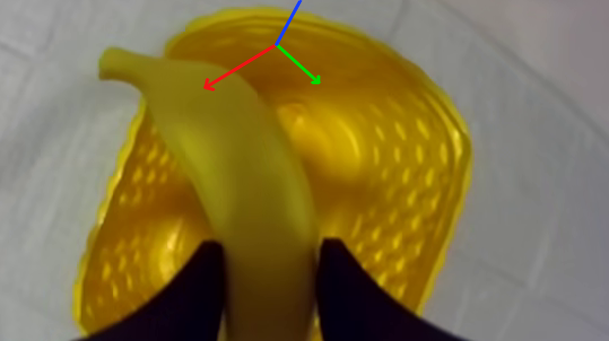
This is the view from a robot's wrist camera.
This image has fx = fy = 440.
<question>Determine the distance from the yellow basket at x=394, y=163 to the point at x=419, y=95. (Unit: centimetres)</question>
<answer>6.1 cm</answer>
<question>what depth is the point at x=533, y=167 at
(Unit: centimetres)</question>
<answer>36.7 cm</answer>
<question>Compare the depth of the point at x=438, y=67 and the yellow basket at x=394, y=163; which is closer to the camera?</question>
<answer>the yellow basket at x=394, y=163</answer>
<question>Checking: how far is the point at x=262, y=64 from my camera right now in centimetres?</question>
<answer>24.3 cm</answer>
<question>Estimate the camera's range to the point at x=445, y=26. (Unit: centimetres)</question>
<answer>34.3 cm</answer>
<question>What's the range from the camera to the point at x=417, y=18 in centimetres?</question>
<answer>33.6 cm</answer>
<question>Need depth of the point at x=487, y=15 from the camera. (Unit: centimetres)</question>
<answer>34.7 cm</answer>
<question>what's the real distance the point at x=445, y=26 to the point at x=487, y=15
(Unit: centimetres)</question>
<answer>4.6 cm</answer>
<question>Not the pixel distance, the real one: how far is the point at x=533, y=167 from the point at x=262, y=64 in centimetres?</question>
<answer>27.3 cm</answer>
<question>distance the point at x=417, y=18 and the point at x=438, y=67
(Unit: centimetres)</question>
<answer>4.4 cm</answer>
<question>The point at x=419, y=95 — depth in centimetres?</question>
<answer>24.0 cm</answer>
